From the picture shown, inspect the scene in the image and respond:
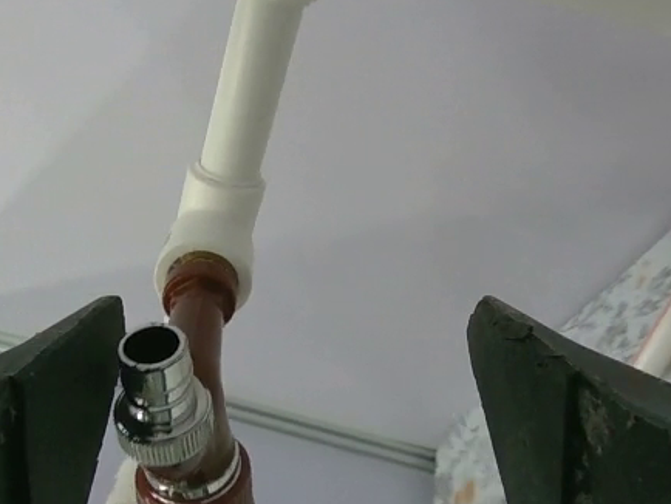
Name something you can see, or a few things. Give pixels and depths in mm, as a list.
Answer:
- reddish-brown faucet (206, 481): 172 mm

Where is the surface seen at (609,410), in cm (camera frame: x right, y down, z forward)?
(3.8, 2.2, 8.6)

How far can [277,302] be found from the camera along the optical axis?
790 mm

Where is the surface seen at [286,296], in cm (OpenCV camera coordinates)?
(-6.3, 5.6, 77.8)

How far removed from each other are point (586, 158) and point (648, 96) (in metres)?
0.073

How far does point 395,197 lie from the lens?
0.617 m

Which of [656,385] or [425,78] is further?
[425,78]

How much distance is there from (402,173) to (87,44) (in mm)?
317

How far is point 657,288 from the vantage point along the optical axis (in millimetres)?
569

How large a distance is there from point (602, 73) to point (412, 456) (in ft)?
2.461

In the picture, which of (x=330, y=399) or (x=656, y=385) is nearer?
(x=656, y=385)

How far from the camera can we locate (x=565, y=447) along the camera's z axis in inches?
3.96

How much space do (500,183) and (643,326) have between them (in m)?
0.187

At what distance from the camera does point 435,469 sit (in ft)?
3.434

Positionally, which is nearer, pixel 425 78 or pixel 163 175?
pixel 425 78

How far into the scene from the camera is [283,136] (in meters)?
0.579

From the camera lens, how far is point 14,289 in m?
0.870

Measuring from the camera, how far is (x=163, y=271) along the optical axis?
0.755 feet
